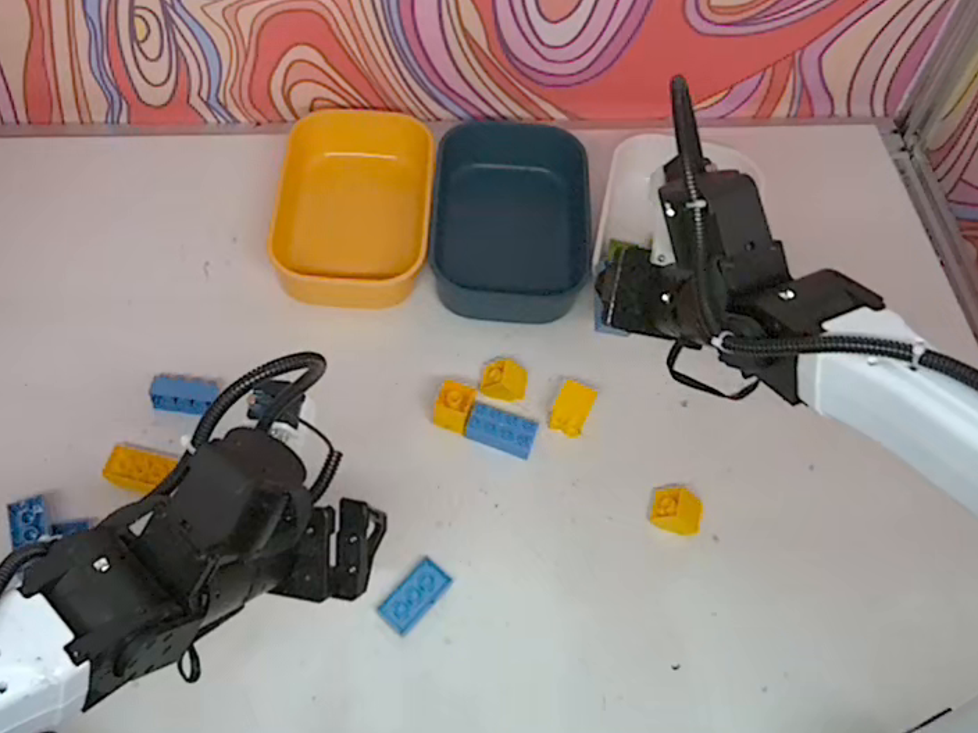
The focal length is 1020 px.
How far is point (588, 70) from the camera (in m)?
1.238
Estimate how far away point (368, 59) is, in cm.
121.9
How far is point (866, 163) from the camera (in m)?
1.249
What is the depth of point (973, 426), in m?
0.523
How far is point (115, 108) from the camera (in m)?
1.271
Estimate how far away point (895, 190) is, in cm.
120.4
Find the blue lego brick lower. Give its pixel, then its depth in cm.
(425, 586), 87.8 cm
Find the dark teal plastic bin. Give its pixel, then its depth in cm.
(513, 203), 114.9 cm
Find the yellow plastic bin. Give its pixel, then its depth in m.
(354, 193), 1.162 m
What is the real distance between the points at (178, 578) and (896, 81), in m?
1.071
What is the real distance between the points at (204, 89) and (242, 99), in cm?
4.7
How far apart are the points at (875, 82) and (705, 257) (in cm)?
73.0
